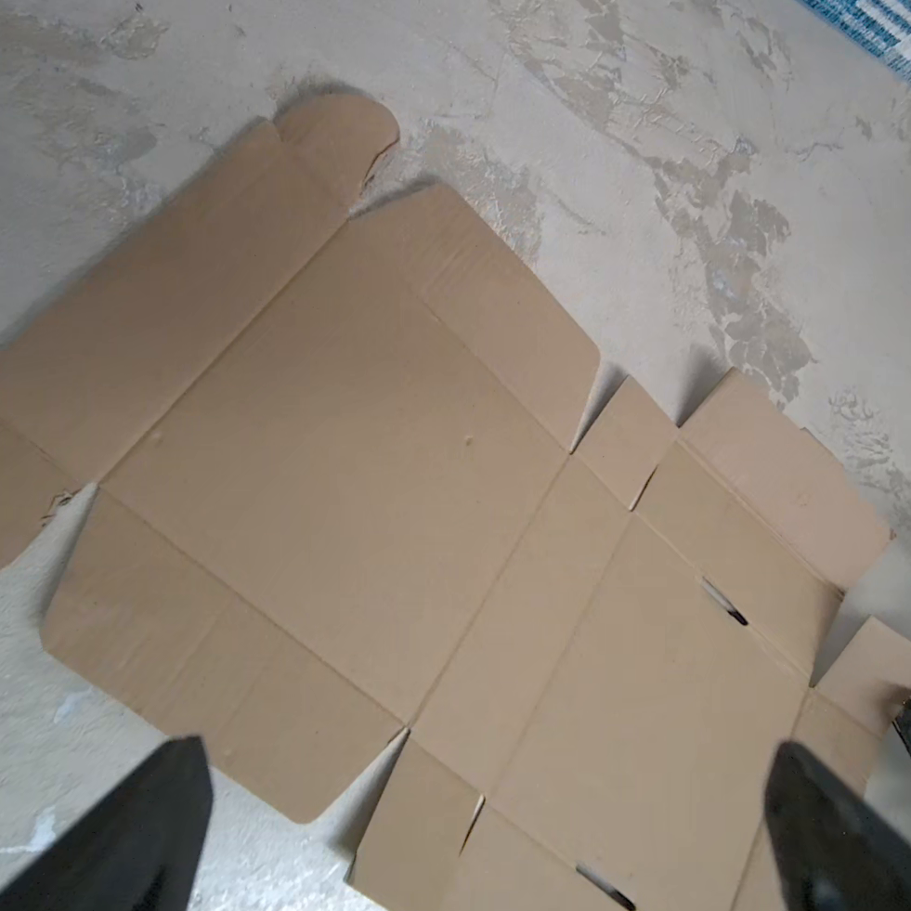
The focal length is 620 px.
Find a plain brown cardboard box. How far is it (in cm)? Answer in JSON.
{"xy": [360, 556], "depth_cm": 25.7}
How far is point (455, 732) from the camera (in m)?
0.266
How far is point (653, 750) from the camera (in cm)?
31.4
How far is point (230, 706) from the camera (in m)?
0.227
